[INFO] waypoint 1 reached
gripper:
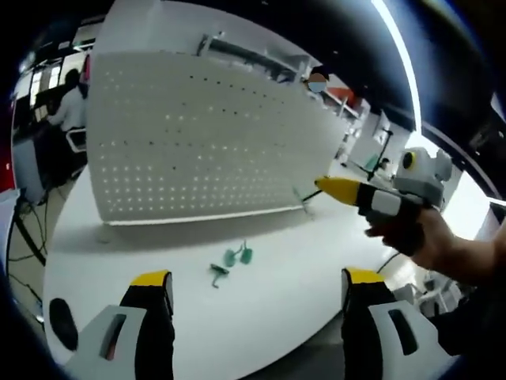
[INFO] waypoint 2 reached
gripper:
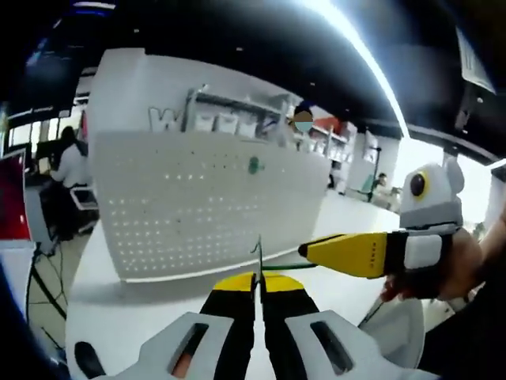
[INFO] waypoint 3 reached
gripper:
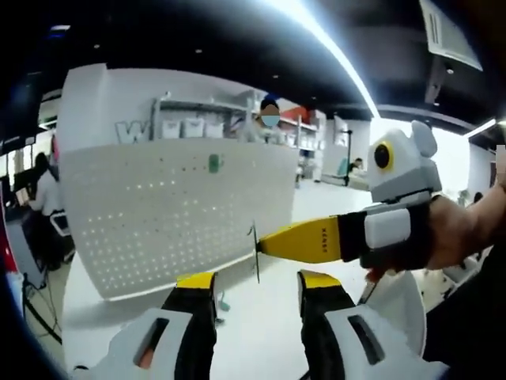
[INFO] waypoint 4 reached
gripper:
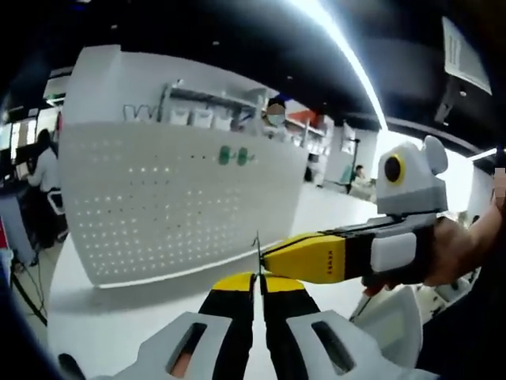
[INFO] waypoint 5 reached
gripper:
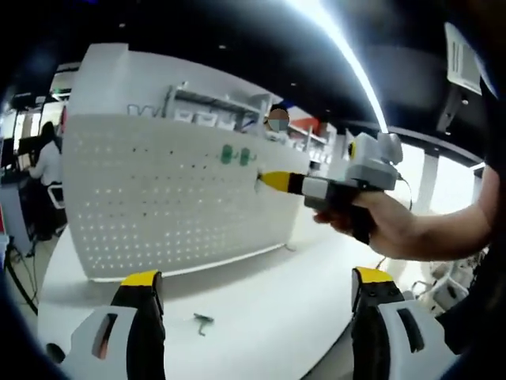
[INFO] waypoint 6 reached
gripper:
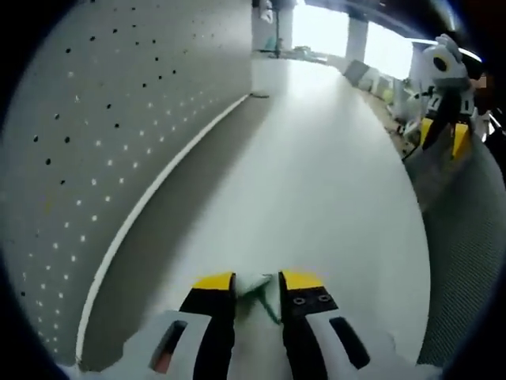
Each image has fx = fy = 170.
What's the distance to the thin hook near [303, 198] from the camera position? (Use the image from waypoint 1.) Roughly 621 mm.
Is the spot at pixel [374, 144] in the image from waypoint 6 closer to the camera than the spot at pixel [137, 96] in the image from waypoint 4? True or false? True.
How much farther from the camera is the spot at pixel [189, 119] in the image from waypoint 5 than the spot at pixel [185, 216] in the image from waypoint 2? 1598 mm.
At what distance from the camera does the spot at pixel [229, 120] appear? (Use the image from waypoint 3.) Roughly 2996 mm.
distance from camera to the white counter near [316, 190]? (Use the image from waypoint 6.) Roughly 192 mm.
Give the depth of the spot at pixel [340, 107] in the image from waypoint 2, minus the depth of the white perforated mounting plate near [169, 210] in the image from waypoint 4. 3261 mm.
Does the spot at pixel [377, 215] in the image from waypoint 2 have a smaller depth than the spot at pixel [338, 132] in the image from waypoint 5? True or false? True.
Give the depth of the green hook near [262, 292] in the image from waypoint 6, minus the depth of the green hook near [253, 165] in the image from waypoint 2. -293 mm.
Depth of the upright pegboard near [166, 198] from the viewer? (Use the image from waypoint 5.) Roughly 314 mm.
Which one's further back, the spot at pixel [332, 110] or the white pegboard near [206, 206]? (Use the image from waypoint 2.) The spot at pixel [332, 110].
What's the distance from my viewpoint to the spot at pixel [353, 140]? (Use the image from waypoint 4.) Roughly 1946 mm.
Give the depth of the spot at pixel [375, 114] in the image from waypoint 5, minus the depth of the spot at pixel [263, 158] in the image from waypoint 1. 2825 mm.
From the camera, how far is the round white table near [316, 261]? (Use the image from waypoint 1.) Roughly 428 mm.
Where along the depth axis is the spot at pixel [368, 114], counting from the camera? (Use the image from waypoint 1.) Roughly 3919 mm.
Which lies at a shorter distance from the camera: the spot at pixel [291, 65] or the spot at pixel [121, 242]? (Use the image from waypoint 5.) The spot at pixel [121, 242].
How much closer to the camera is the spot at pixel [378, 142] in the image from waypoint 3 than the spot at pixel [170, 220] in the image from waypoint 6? 43 mm.
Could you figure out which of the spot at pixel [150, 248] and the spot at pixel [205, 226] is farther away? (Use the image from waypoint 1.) The spot at pixel [205, 226].
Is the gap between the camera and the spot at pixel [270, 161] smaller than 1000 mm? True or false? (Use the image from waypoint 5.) True.
